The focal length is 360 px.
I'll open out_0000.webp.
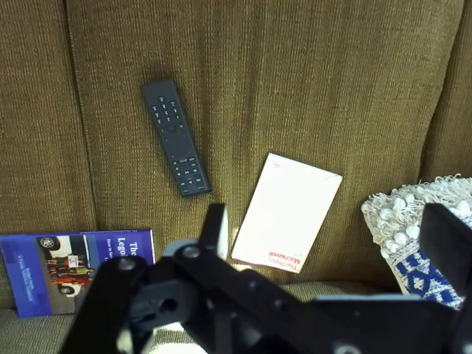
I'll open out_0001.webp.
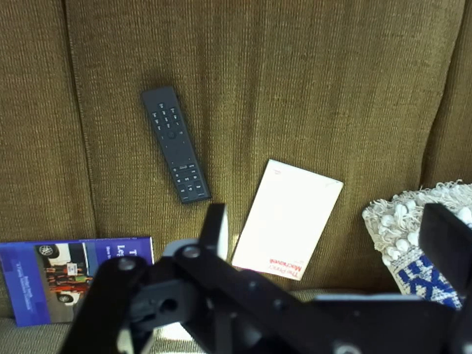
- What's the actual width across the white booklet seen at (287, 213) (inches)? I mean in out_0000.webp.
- 5.0 in
